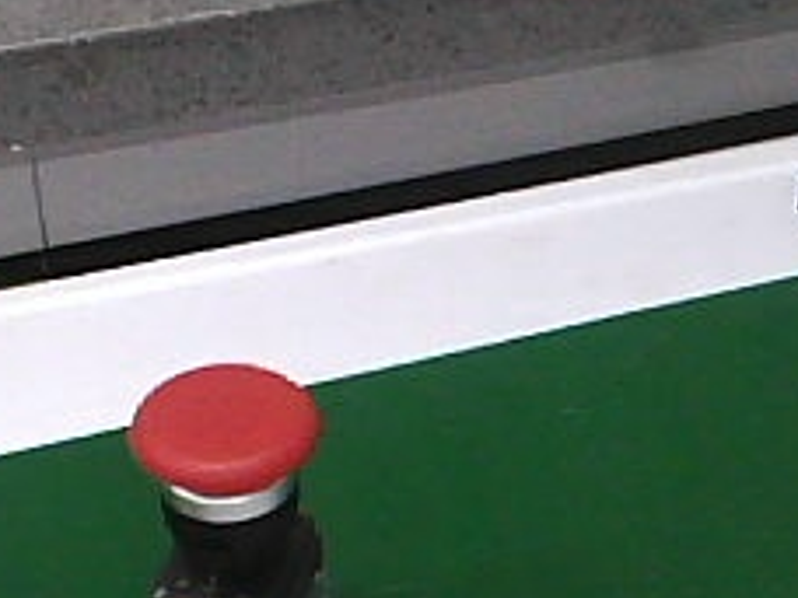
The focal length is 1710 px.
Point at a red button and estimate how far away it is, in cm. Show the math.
Location: (218, 428)
Endpoints: (131, 430), (320, 430)
Span in the image = 320 - 131 = 189 px
Real span ~ 3.7 cm
Depth = focal length * real span / span in the image = 1710 * 3.7 / 189 = 33.5 cm
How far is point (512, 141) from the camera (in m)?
0.662
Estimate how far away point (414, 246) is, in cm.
64.0
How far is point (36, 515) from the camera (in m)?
0.441
